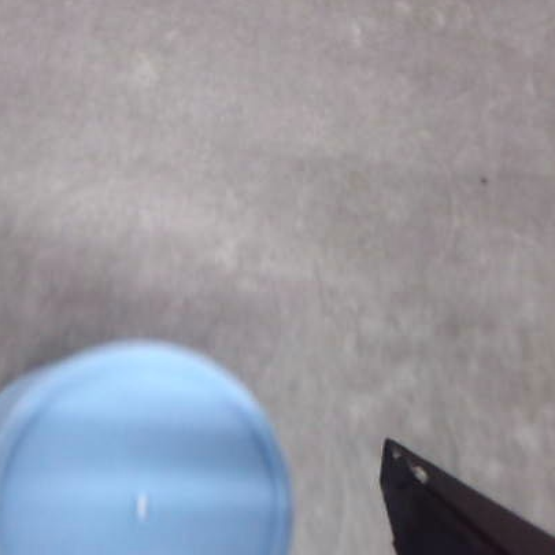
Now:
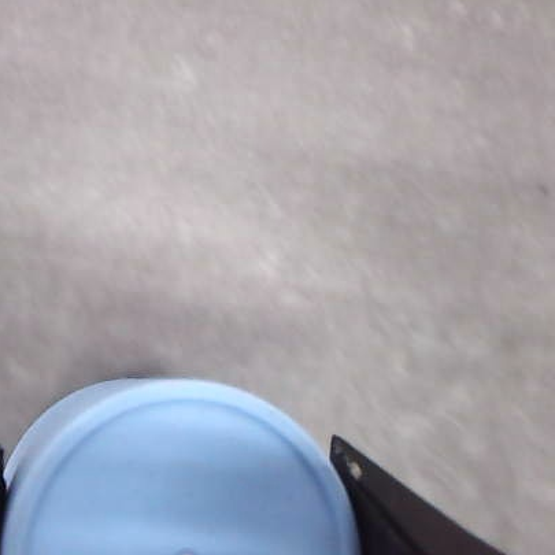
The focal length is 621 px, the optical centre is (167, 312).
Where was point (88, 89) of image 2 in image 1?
[53, 84]
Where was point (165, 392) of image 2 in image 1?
[118, 361]
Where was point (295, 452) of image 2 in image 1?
[239, 413]
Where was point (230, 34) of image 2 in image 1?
[190, 32]
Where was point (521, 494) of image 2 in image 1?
[460, 463]
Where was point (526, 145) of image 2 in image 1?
[468, 139]
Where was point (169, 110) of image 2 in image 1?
[131, 104]
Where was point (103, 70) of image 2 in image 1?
[67, 66]
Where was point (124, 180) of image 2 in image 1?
[88, 171]
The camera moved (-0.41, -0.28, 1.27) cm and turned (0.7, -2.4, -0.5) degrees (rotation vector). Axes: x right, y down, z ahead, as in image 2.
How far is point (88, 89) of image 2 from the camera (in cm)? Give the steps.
In image 1: (53, 84)
Lens distortion: small
Without the rotation = (53, 84) rotated by (-0.7, 2.4, 0.5) degrees = (82, 93)
Shift in x = 82 - 88 = -6 px, too small to triangulate
Depth ≈ 23.9 cm
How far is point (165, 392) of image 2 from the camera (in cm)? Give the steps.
In image 1: (118, 361)
Lens distortion: small
Without the rotation = (118, 361) rotated by (-0.7, 2.4, 0.5) degrees = (144, 368)
Shift in y = 368 - 392 = -24 px
Pixels from centre = 368 - 312 = 56 px
Depth = (focal length · move down - pixels from centre · move ahead) / shift = (621 · (-0.28) - 56 · 1.27) / (-24) = (-173.88 - 71.12) / (-24) = -245 / (-24) = 10.2 cm
